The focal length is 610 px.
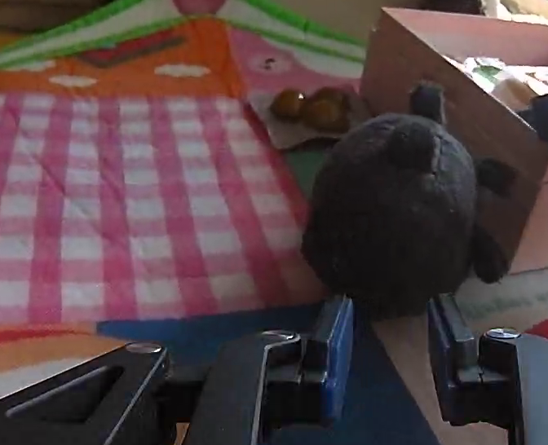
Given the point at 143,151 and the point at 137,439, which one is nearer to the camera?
the point at 137,439

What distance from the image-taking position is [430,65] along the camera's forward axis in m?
0.329

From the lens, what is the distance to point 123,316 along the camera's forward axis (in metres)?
0.231

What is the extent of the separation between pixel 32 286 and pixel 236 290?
85mm

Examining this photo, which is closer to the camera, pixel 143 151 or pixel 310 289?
pixel 310 289

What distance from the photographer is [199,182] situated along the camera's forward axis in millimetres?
316

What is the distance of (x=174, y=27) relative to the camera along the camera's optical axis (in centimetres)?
47.5

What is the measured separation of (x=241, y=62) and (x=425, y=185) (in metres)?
0.283

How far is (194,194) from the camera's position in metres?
0.306

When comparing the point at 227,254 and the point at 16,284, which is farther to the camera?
the point at 227,254

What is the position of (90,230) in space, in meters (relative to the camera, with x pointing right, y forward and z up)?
(-0.084, 0.270, -0.005)

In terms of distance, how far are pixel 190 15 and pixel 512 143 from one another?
32.1 cm

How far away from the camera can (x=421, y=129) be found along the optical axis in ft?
0.689

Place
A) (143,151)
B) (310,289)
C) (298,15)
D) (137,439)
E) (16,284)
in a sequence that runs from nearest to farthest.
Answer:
(137,439)
(16,284)
(310,289)
(143,151)
(298,15)

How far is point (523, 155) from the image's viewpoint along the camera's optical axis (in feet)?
0.829

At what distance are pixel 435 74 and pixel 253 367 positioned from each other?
27.0 centimetres

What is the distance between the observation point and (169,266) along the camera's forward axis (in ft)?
0.849

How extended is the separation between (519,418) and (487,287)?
0.664 ft

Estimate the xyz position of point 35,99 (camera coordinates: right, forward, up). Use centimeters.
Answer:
(-15.3, 36.1, 7.3)

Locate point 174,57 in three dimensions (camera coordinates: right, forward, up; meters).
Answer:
(-0.078, 0.444, 0.121)

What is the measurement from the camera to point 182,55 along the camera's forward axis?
1.477 feet

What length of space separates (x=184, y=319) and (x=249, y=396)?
0.154 meters

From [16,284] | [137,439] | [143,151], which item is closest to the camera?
[137,439]
